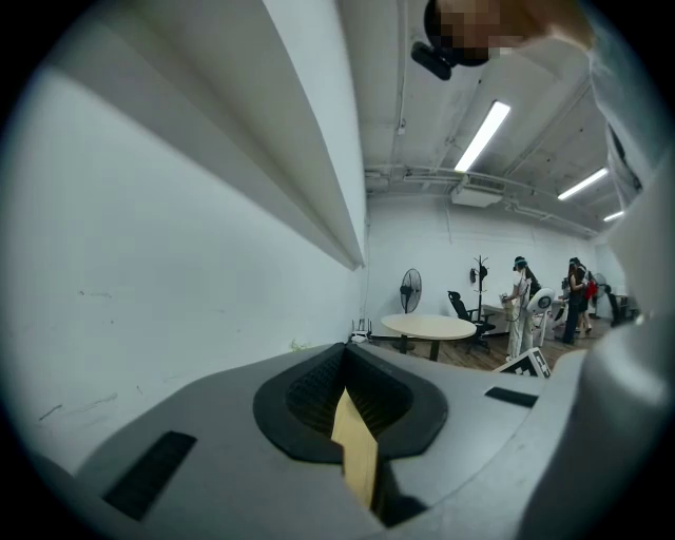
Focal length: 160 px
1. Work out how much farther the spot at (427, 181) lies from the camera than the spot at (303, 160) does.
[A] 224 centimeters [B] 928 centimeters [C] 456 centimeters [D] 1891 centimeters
A
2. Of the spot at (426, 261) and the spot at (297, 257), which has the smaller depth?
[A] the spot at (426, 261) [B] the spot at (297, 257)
B
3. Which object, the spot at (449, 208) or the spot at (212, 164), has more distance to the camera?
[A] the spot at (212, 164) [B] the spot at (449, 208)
B
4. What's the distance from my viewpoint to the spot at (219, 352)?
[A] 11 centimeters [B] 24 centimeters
B
